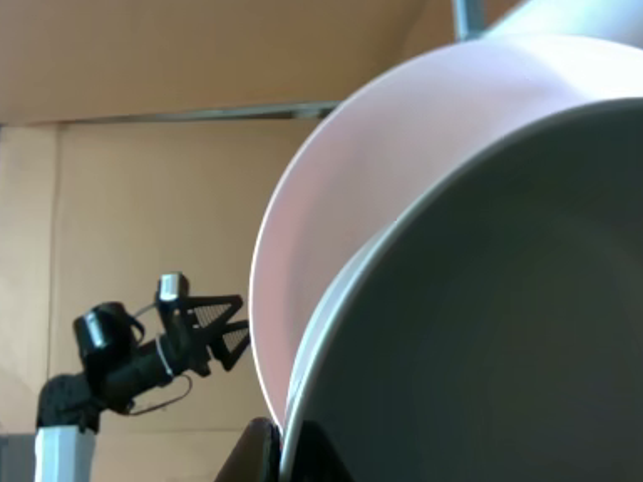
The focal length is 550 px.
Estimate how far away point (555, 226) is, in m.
0.13
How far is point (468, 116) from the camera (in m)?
0.20
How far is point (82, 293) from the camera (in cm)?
116.1
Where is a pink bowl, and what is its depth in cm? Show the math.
Pixel: (481, 87)
Edge pixels: (250, 307), (614, 44)
Size in pixels = √((614 − 250)² + (307 − 44)²) = 449 px
True size ≈ 15.3 cm
Distance = focal length × true size / size in pixels = 550 × 15.3 / 449 = 18.7 cm
